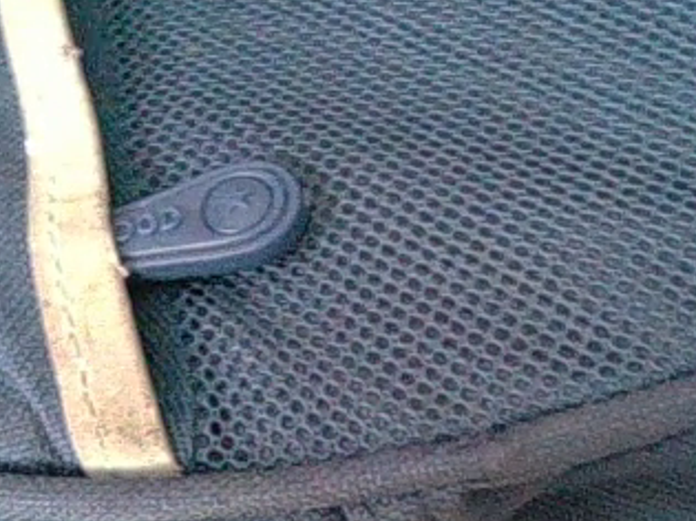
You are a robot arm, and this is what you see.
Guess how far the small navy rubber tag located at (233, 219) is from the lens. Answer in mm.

around 107 mm

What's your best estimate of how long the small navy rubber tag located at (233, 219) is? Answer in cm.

around 2.4 cm

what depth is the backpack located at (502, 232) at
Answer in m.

around 0.108 m

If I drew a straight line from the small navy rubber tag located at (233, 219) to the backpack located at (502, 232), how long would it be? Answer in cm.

around 3.3 cm

